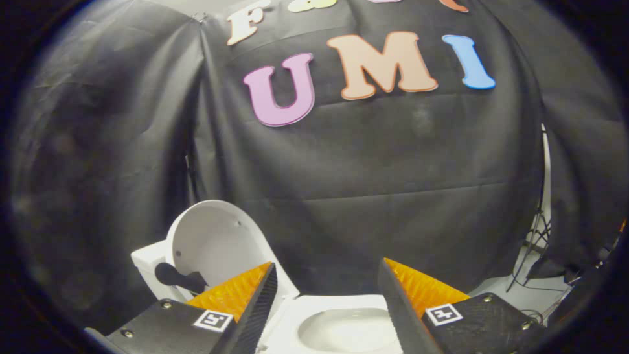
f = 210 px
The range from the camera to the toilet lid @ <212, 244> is 40.5 centimeters.
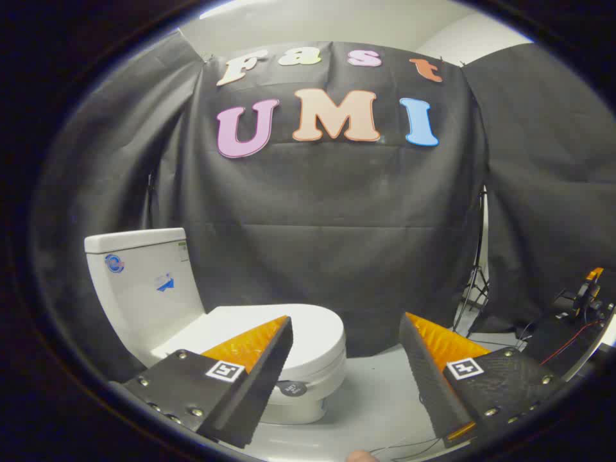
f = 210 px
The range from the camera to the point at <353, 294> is 79.6 centimeters.
